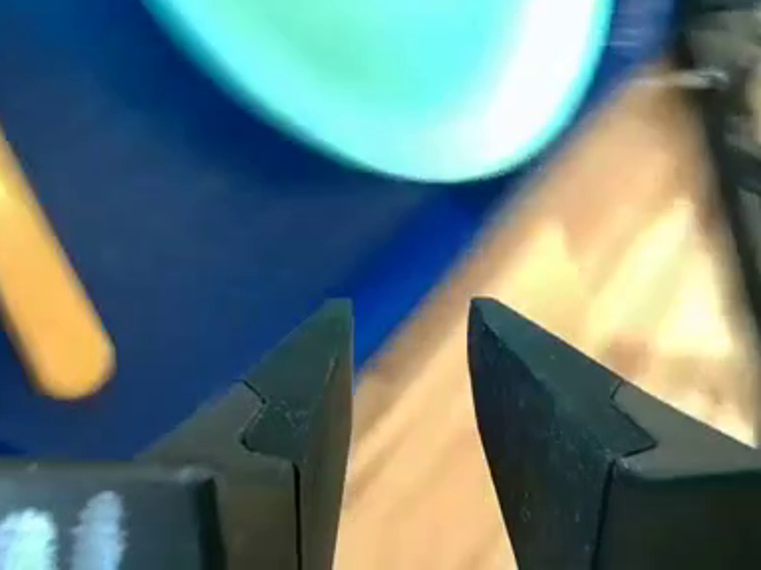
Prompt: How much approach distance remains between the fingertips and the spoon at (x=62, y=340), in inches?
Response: 2

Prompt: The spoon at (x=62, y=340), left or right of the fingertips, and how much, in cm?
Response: left: 9

